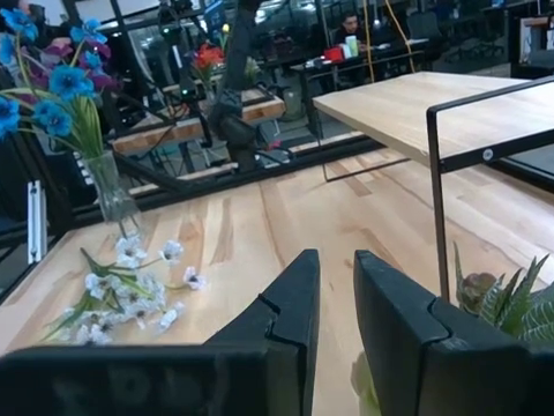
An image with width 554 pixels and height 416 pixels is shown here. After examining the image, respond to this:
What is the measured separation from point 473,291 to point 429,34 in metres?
4.963

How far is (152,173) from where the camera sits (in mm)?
738

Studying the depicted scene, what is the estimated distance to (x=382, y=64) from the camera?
14.466 feet

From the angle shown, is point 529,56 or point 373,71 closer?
point 529,56

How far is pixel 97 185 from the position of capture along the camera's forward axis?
2.003 ft

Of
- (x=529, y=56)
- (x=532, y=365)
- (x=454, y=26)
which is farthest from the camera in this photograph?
(x=454, y=26)

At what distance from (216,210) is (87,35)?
31.8 centimetres

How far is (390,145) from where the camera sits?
0.321m

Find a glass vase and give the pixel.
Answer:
(115,200)

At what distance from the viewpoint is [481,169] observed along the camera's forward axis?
56.1 cm

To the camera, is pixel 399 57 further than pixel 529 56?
Yes

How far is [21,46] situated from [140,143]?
4.106 ft

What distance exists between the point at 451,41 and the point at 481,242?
15.734ft

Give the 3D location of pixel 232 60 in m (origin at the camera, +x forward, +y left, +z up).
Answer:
(0.694, 0.080, 0.269)

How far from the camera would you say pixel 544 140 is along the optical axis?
0.245 meters

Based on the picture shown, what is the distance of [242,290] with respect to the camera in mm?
428

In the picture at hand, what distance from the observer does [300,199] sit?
0.630m

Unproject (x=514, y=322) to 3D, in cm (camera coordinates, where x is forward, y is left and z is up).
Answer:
(16.8, -11.2, -5.4)
